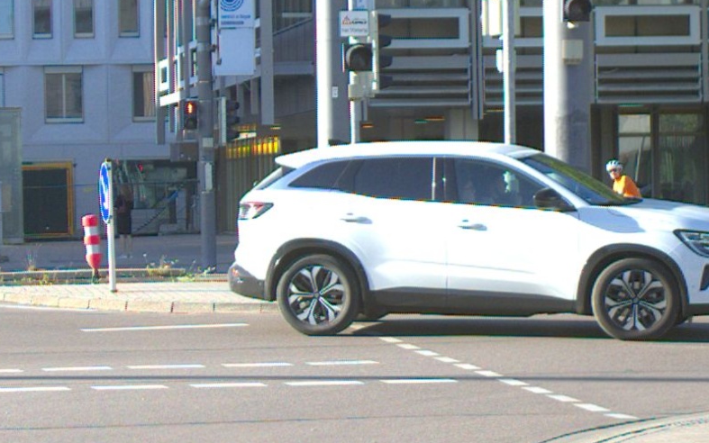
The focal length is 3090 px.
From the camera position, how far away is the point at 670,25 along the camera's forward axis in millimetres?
67587

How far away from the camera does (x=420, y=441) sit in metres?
17.1

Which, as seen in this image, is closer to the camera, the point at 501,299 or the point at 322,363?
the point at 322,363

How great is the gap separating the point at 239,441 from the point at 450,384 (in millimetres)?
4506

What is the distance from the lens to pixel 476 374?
2236 cm

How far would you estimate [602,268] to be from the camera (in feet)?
83.2

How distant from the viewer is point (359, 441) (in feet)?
55.9

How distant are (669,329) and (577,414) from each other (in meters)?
7.83

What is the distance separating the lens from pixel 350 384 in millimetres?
21261

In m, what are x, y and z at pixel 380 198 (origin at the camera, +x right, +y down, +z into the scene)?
(0.22, -0.19, 25.96)

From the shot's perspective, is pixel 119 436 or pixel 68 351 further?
pixel 68 351

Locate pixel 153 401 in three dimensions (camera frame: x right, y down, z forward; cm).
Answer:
(-128, 114, 1969)

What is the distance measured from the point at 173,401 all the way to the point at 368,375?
275cm

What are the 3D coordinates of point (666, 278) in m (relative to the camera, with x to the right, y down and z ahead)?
(2.52, 0.46, 25.19)

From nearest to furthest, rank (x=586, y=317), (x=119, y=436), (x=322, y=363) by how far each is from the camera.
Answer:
(x=119, y=436) → (x=322, y=363) → (x=586, y=317)

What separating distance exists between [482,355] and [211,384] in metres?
3.46

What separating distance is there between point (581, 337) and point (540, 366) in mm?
2558

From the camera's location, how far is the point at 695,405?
19.8 metres

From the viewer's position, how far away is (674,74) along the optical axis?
66618mm

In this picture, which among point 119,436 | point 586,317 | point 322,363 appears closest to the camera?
point 119,436

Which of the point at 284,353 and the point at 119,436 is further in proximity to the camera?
the point at 284,353

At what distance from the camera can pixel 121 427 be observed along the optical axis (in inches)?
715

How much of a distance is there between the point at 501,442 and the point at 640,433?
1046mm
